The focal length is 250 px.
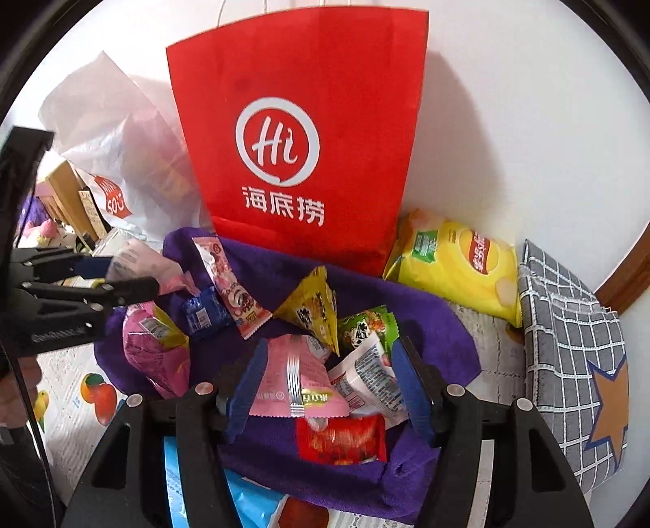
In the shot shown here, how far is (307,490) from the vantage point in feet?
0.480

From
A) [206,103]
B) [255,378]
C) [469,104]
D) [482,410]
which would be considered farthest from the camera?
[469,104]

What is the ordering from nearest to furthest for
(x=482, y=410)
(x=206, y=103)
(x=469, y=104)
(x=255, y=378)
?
(x=482, y=410), (x=255, y=378), (x=206, y=103), (x=469, y=104)

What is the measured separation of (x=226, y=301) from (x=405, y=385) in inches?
7.81

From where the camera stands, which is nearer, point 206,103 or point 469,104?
point 206,103

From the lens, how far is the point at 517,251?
0.293 m

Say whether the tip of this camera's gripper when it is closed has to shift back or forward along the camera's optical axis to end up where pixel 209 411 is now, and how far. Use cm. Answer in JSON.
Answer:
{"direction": "back", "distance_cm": 6.3}

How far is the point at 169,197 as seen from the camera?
0.266m

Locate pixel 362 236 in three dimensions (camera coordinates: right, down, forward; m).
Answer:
(0.030, -0.036, 0.228)

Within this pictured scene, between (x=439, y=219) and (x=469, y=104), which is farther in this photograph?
(x=439, y=219)

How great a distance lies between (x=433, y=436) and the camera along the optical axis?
6.2cm

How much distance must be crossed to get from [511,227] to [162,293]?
1.448ft

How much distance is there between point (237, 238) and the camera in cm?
29.8

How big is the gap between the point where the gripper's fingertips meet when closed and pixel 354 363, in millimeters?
64

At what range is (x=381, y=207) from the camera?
0.197 metres

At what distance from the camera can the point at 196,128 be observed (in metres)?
0.190

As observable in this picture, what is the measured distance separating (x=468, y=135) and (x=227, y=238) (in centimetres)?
31.9

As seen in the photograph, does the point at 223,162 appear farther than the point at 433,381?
Yes

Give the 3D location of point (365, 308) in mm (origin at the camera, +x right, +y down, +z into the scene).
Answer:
(35, 33, 252)

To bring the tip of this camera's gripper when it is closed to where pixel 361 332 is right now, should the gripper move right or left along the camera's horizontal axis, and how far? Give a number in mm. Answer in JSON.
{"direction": "right", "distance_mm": 24}

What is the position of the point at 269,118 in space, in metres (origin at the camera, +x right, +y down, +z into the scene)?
(-0.049, -0.126, 0.168)

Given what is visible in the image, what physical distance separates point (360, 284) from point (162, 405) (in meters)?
0.208

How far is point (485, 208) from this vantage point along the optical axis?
275 millimetres

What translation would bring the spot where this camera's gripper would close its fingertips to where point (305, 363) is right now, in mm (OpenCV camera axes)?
(-19, 25, 40)

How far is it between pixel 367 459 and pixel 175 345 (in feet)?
0.608

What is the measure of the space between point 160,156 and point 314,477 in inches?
15.02

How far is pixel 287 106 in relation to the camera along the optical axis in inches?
6.14
